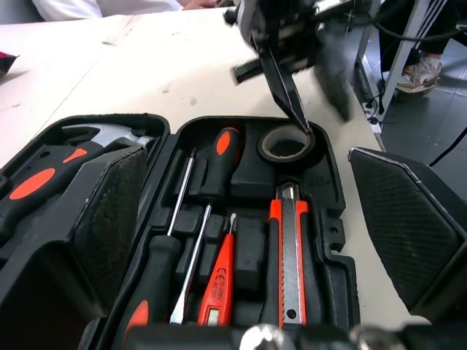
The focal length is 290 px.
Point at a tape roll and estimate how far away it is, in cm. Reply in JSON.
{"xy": [266, 149], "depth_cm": 25.5}
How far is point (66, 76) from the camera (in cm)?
48.9
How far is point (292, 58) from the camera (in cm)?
24.6
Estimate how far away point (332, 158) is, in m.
0.234
